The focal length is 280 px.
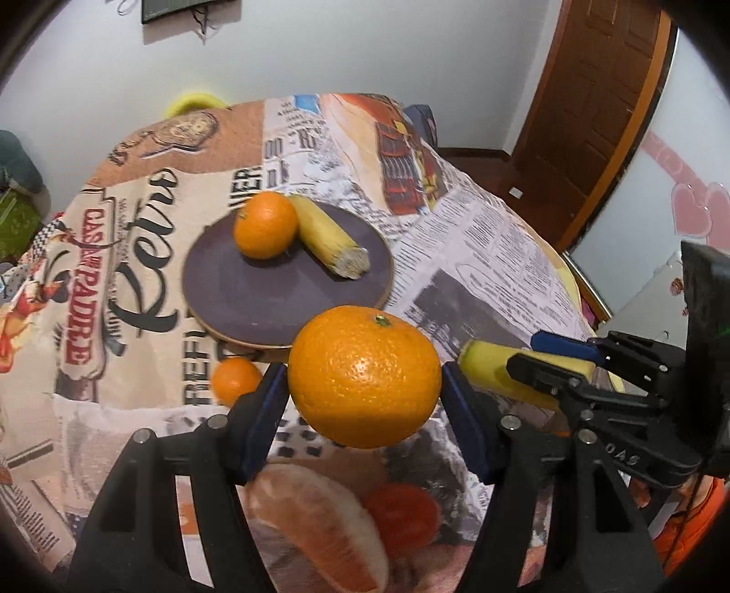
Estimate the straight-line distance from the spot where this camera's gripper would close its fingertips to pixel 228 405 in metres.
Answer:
0.10

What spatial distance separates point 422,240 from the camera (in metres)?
0.30

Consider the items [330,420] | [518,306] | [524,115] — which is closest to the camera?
[330,420]

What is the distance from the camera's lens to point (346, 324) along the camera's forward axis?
106mm

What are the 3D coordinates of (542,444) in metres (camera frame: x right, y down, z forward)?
(0.053, 0.045, 0.063)

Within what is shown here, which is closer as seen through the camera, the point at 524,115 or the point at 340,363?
the point at 340,363

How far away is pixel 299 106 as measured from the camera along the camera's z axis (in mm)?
442

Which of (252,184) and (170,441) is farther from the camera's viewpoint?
(252,184)

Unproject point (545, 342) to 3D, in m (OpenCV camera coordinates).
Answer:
(0.128, 0.035, 0.169)

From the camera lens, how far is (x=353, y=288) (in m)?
0.24

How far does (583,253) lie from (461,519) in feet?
4.38

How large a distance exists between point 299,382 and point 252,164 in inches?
14.88

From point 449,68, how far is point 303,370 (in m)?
1.74

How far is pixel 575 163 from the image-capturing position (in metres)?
1.33

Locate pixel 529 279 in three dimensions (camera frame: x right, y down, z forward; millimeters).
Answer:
(194, -17, 292)

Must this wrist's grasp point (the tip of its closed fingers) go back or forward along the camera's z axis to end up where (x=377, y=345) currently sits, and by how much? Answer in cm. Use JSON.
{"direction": "back", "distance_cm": 3.2}

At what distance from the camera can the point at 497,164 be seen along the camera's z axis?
5.965 feet

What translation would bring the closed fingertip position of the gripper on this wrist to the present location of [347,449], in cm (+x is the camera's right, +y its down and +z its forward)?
(-1.2, 6.8, 3.4)

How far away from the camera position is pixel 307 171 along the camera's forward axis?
354mm

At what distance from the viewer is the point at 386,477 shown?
0.508 ft

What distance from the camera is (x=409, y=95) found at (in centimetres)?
123.5

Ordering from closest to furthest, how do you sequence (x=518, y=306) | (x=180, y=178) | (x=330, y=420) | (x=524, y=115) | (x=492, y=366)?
(x=330, y=420), (x=492, y=366), (x=518, y=306), (x=180, y=178), (x=524, y=115)

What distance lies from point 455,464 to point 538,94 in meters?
2.23

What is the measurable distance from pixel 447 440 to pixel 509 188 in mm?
1890

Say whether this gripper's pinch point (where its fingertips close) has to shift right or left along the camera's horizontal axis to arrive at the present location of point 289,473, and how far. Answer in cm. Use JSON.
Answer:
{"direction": "left", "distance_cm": 4.3}

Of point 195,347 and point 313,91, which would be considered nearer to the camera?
point 195,347

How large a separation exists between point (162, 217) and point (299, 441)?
301mm
